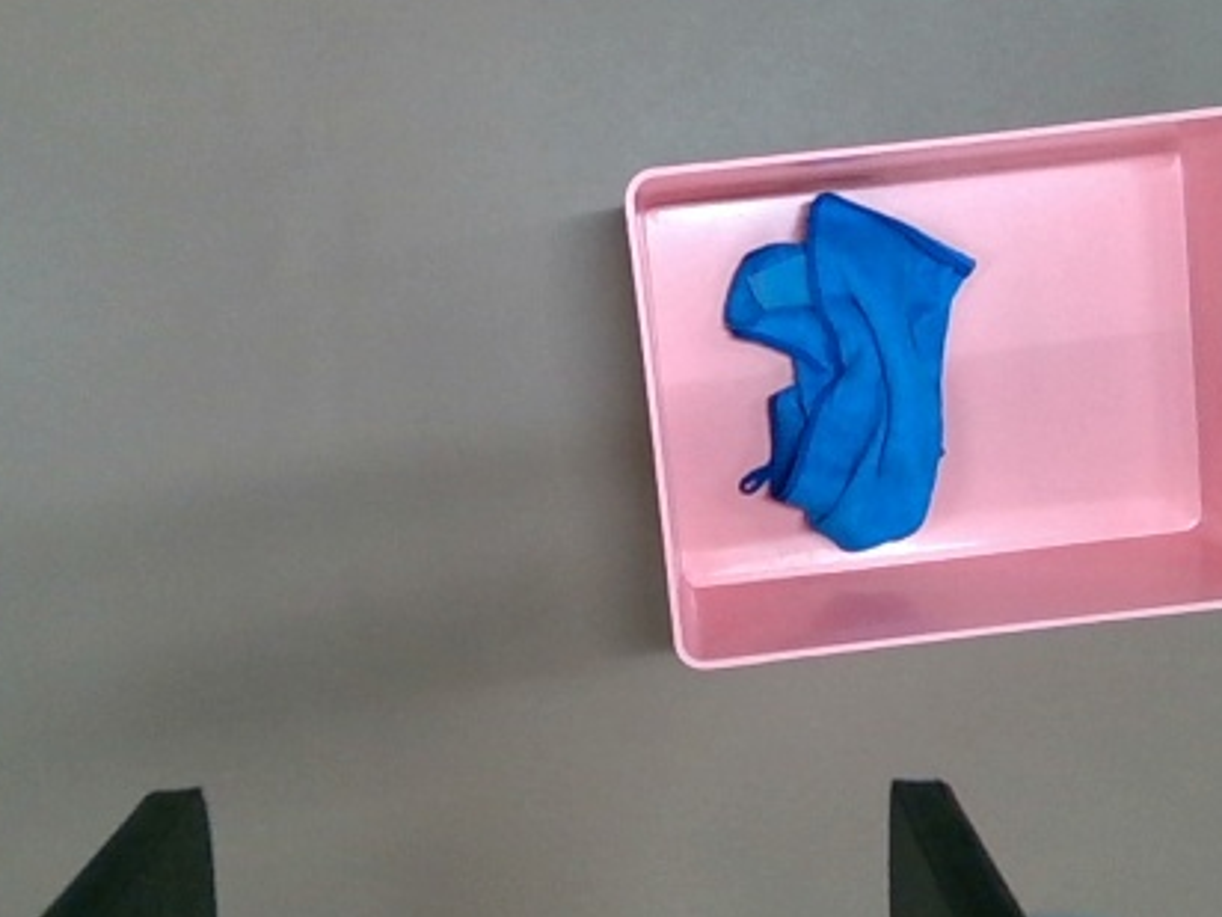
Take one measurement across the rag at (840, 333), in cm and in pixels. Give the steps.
Real size ~ 17.1 cm
Edge pixels: (809, 520), (862, 207)
Size in pixels = sqrt((862 - 809)**2 + (520 - 207)**2) = 317 px
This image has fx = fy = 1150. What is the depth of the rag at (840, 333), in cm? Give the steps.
Depth = focal length * real size / size in pixels = 1150 * 17.1 / 317 = 62.0 cm
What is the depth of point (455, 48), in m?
0.621
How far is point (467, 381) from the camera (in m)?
0.644
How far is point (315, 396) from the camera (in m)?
0.644
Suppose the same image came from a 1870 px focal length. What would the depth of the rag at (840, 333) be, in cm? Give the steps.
Depth = focal length * real size / size in pixels = 1870 * 17.1 / 317 = 100.9 cm
